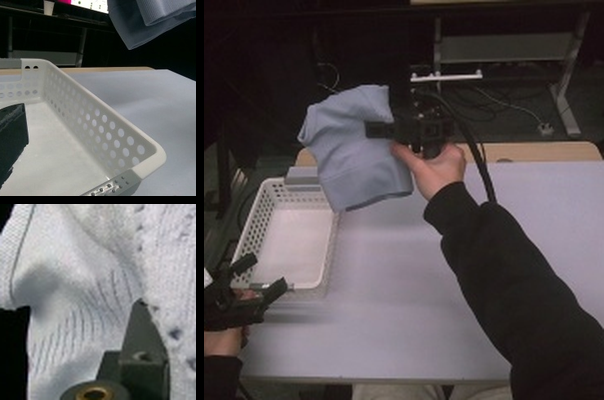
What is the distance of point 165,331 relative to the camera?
84 mm

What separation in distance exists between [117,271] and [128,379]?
5.4cm

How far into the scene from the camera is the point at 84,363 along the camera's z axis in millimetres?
146

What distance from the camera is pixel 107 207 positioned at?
11.6cm

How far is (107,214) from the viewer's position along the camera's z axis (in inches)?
4.60

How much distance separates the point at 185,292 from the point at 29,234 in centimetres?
9.3

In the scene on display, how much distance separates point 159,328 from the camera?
0.087 m

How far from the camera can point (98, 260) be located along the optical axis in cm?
13.5

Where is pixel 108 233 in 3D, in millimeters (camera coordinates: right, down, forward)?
(3, -19, 120)

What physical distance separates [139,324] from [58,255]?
6.4cm

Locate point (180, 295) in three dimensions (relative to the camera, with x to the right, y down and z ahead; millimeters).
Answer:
(16, -1, 83)

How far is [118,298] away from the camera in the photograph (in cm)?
13.1

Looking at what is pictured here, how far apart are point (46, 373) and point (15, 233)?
0.053 m

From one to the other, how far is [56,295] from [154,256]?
0.076m

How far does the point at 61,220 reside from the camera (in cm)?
15.2

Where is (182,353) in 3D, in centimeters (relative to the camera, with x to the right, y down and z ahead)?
(1.6, 1.0, 8.1)

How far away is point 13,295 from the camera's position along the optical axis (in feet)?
0.558
